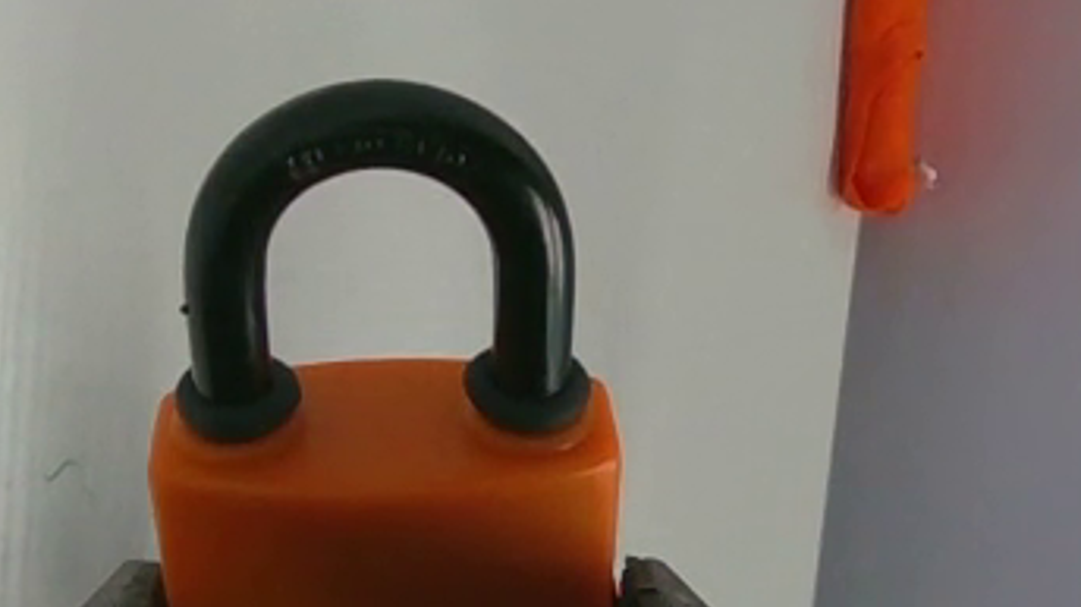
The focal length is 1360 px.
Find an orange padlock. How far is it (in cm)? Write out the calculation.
Location: (384, 492)
Opposite edges: (155, 445), (617, 445)
Size in pixels = 617 - 155 = 462 px
Physical size ~ 4.1 cm
Distance from the camera = focal length * physical size / size in pixels = 1360 * 4.1 / 462 = 12.1 cm
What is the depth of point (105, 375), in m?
0.36
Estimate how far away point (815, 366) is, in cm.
71.9
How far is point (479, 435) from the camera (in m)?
0.12
